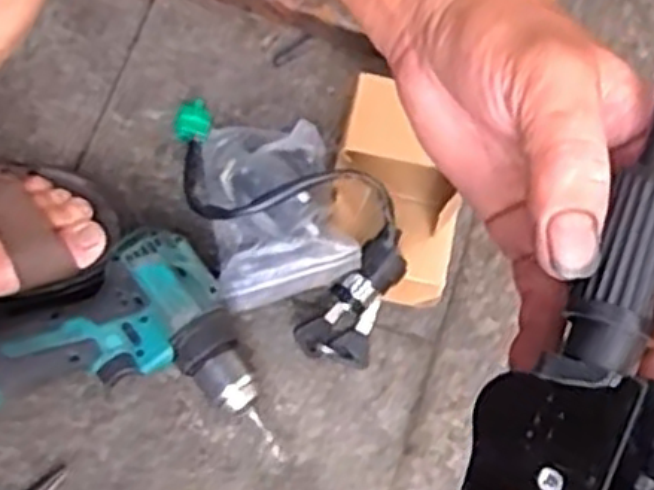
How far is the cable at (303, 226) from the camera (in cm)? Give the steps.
Endpoints: (182, 104), (364, 366)
Actual span ≈ 23.5 cm
Span in pixels = √((364 - 182)² + (366 - 104)²) = 319 px
Focal length ≈ 930 px
Depth = focal length · actual span / span in pixels = 930 · 23.5 / 319 = 68.5 cm
